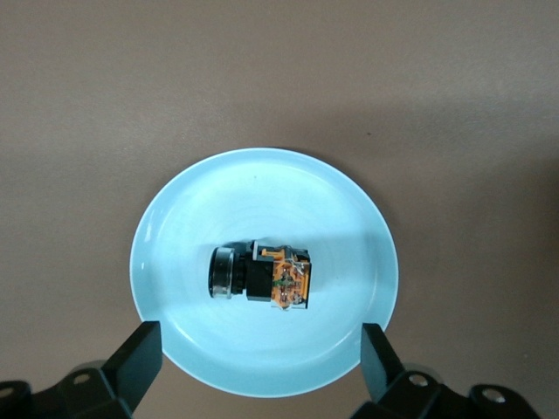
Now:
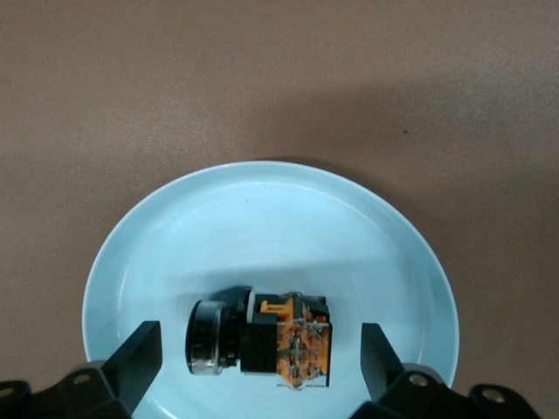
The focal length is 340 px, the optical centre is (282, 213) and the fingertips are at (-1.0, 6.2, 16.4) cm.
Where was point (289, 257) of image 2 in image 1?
[284, 220]
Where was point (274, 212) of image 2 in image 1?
[274, 186]
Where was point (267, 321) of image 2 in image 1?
[267, 260]
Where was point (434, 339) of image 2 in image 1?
[382, 283]
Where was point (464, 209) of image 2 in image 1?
[408, 191]
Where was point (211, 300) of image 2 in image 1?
[226, 247]
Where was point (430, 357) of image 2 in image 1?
[378, 297]
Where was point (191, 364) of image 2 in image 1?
[212, 289]
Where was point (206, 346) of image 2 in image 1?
[223, 276]
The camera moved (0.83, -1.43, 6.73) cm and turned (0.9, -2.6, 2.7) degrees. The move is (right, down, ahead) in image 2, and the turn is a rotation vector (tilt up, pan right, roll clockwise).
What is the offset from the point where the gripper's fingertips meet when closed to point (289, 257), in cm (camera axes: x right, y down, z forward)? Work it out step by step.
In image 1: (284, 220)
Lens distortion: small
Without the rotation = (284, 220) rotated by (-0.9, 2.6, -2.7) degrees = (300, 225)
Shift in y = 225 − 257 = -32 px
Pixels from centre = 225 − 213 = 12 px
Depth = (focal length × move down − pixels from centre × move ahead) / shift = (340 × (-1.43) − 12 × 6.73) / (-32) = (-486.2 − 80.76) / (-32) = -566.96 / (-32) = 17.7 cm
Right of the camera = (x − centre x) × depth / focal length = (289 − 282) × 17.7 / 340 = 0.4 cm
Down from the camera = (y − centre y) × depth / focal length = (257 − 213) × 17.7 / 340 = 2.3 cm
Offset = (right, down, depth) − fingertips = (0.4, 2.3, 17.7) − (-1.0, 6.2, 16.4) = (1.4, -3.9, 1.3) cm
Between the fingers? no
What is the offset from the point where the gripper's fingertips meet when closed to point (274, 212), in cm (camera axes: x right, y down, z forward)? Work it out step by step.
In image 1: (274, 186)
Lens distortion: small
Without the rotation = (274, 186) rotated by (-0.9, 2.6, -2.7) degrees = (288, 191)
Shift in y = 191 − 212 = -21 px
Pixels from centre = 191 − 213 = -22 px
Depth = (focal length × move down − pixels from centre × move ahead) / shift = (340 × (-1.43) − (-22) × 6.73) / (-21) = (-486.2 − (-148.06)) / (-21) = -338.14 / (-21) = 16.1 cm
Right of the camera = (x − centre x) × depth / focal length = (274 − 282) × 16.1 / 340 = -0.4 cm
Down from the camera = (y − centre y) × depth / focal length = (212 − 213) × 16.1 / 340 = 0.0 cm
Offset = (right, down, depth) − fingertips = (-0.4, 0.0, 16.1) − (-1.0, 6.2, 16.4) = (0.6, -6.2, -0.3) cm
Between the fingers? no
